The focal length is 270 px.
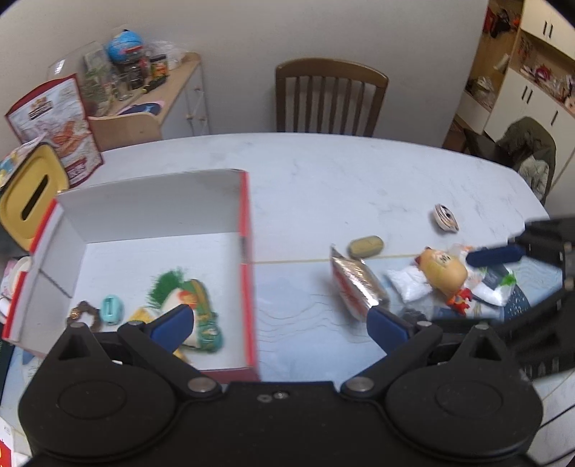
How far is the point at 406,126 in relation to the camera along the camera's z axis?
47.26 inches

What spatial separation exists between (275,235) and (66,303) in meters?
0.328

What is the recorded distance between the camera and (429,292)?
33.2 centimetres

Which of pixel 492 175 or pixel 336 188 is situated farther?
pixel 492 175

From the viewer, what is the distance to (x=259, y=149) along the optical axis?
498 millimetres

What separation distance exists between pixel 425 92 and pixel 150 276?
54.27 inches

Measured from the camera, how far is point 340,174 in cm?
46.5

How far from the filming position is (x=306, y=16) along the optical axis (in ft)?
2.467

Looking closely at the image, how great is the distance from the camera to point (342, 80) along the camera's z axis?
93.5cm

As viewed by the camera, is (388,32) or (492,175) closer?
(492,175)

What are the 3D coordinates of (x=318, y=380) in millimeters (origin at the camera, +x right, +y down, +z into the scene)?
(39, 148, 267)

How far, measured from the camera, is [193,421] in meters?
0.047

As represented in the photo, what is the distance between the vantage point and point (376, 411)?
0.165 ft

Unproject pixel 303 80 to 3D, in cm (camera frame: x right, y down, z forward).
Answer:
(8.1, -66.0, 92.5)

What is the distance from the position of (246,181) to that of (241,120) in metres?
1.004

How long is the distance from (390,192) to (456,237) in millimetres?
143

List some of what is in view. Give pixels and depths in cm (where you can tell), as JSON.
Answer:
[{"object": "pale table", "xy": [323, 172], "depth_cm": 46.5}, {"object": "green-tufted stuffed charm", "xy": [205, 324], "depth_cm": 26.1}, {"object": "yellow-lidded bin", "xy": [29, 194]}, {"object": "yellow tag", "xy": [140, 316]}, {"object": "wooden chair", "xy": [330, 97], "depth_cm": 100.2}, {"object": "foil snack packet", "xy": [353, 287], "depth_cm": 27.3}]

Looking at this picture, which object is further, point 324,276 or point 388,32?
point 388,32
